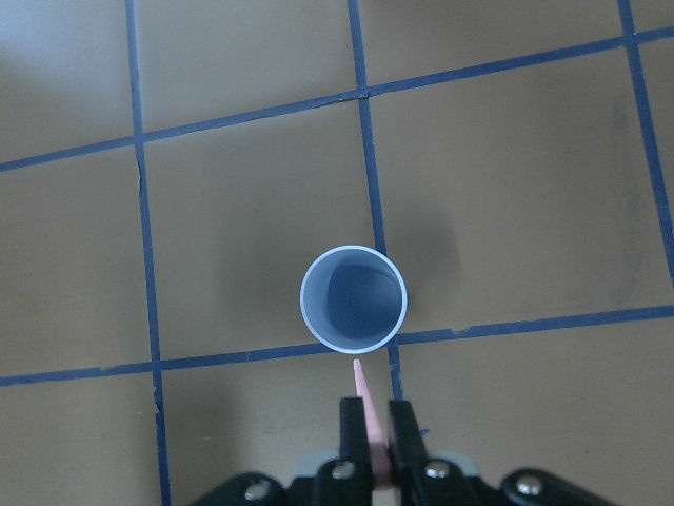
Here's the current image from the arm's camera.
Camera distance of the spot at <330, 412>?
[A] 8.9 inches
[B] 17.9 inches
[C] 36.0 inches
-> [B]
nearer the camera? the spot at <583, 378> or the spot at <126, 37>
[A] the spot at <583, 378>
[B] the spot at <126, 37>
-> [A]
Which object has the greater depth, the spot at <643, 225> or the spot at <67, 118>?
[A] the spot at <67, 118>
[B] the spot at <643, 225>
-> [A]
